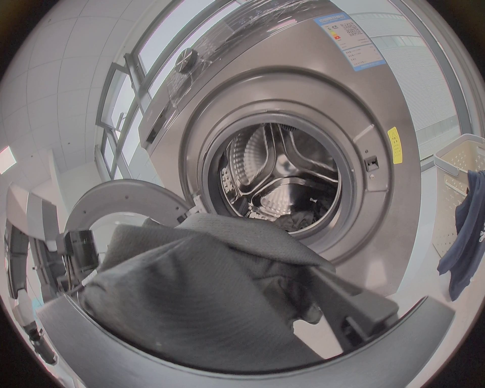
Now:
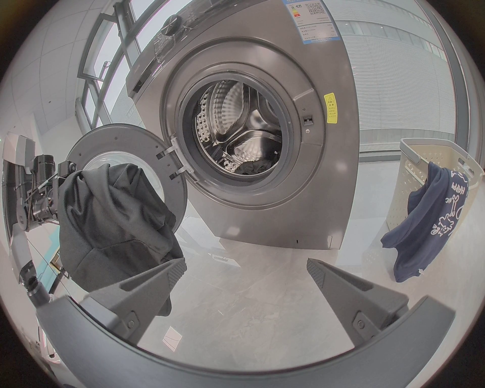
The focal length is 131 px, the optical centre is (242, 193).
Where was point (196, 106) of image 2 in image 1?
[223, 158]
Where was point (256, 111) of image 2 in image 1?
[283, 155]
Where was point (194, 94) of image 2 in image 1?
[222, 144]
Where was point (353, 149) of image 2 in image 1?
[417, 188]
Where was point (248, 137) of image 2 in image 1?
[276, 185]
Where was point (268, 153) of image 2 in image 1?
[300, 201]
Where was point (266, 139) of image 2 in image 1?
[297, 186]
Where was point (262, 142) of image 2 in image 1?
[292, 189]
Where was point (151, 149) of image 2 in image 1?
[170, 212]
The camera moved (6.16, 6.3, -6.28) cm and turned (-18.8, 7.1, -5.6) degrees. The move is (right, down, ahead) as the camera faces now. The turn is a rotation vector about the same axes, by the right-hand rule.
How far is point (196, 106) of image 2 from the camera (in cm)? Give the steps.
In image 1: (223, 158)
Lens distortion: too large to triangulate
Depth by eye: about 32.4 cm
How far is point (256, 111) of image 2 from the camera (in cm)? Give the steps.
In image 1: (283, 155)
Lens distortion: too large to triangulate
Depth by eye: about 47.6 cm
